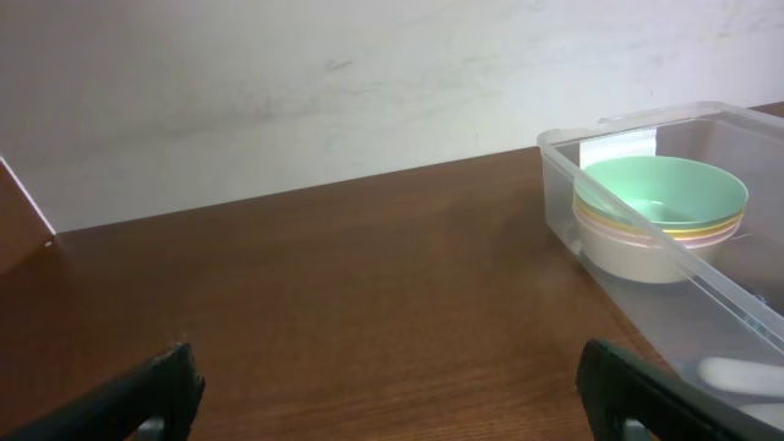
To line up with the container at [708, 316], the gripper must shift right.
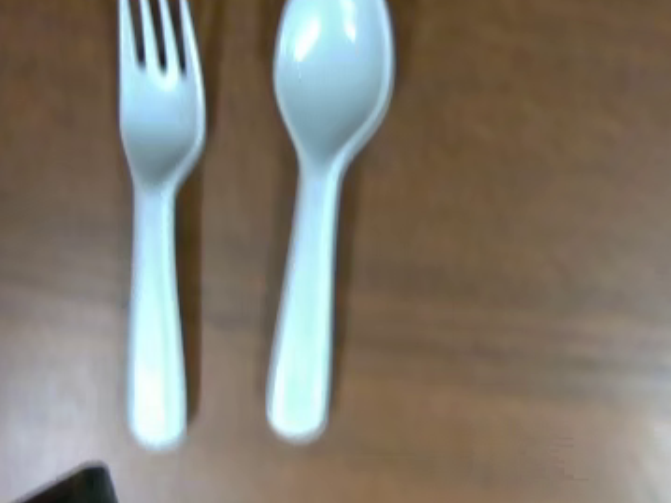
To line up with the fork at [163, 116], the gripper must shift left.
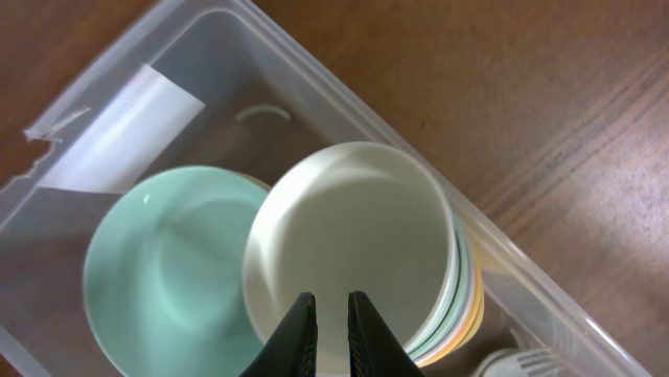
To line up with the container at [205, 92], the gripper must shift left.
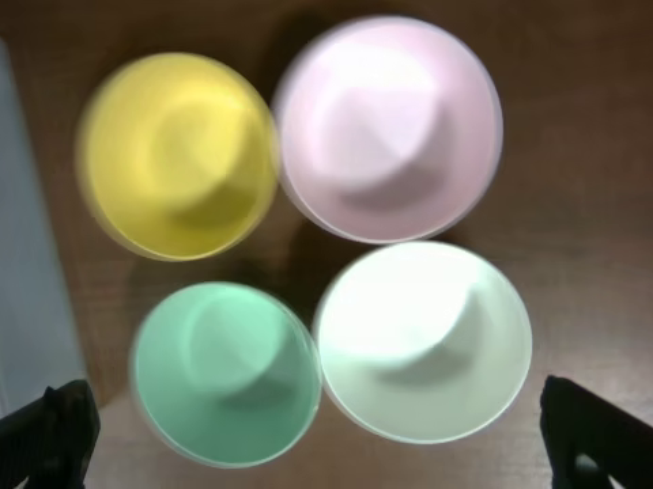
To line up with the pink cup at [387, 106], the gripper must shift right.
